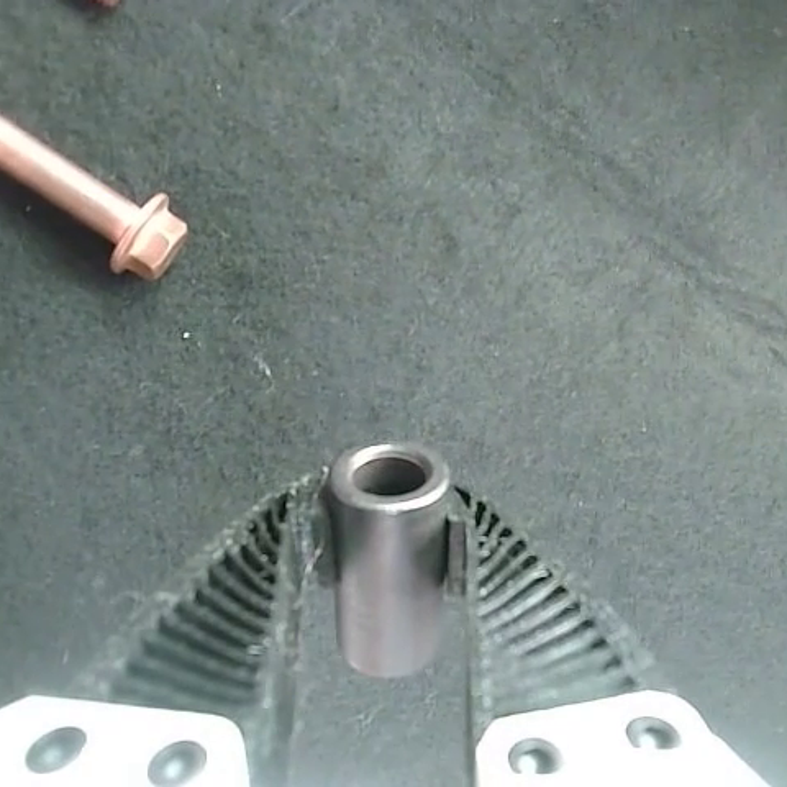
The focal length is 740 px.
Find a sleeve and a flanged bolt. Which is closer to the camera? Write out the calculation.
Sleeve: at (386, 566), depth ~ 11.8 cm
Flanged bolt: at (41, 174), depth ~ 16.6 cm
Depths: 11.8 < 16.6
Answer: sleeve
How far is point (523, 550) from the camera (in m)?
0.109
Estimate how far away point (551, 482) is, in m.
0.226
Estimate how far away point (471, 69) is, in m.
0.214
